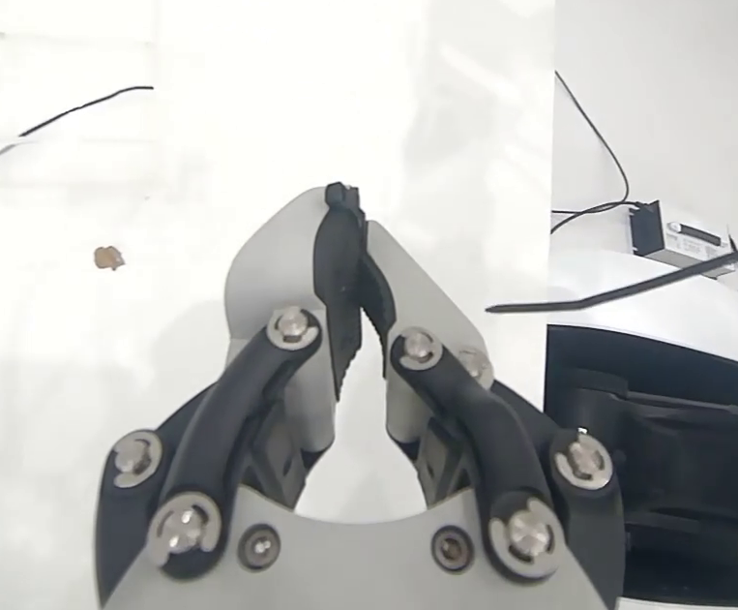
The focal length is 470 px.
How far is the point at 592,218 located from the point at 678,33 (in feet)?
3.024

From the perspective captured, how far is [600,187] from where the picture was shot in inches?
46.42

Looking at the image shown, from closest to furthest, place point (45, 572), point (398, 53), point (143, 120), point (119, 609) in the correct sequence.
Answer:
point (119, 609)
point (45, 572)
point (143, 120)
point (398, 53)

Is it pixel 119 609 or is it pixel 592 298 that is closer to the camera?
pixel 119 609

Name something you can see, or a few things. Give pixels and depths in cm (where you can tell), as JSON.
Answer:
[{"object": "zip tie", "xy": [58, 112]}, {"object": "crumb", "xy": [109, 258], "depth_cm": 21.4}]

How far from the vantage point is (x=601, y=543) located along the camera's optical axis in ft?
0.228

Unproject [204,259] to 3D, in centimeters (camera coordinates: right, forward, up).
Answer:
(-8.2, 22.9, 2.3)

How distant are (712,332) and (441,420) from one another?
755mm

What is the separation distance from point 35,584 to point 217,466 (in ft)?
0.583

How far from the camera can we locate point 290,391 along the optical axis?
8.4 centimetres

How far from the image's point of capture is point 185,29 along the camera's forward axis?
24.5 cm

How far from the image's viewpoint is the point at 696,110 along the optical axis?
1376 mm

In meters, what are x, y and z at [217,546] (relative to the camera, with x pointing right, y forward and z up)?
(-0.020, 0.064, -0.031)

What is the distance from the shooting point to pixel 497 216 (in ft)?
0.962

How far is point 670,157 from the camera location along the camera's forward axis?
1294mm

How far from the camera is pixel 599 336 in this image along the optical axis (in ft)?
2.111

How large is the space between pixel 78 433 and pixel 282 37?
0.242 m

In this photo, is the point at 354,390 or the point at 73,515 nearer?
the point at 73,515
